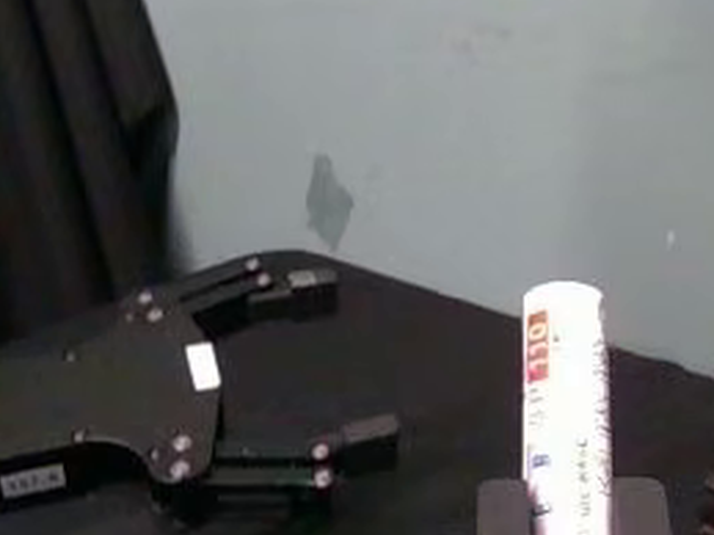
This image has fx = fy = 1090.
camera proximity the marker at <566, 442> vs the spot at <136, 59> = marker at <566, 442>
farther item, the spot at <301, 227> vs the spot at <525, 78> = spot at <301, 227>
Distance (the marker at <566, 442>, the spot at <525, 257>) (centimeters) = 51.1
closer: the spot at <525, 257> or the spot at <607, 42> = spot at <607, 42>
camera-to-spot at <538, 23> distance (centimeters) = 58.4
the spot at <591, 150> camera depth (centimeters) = 58.5
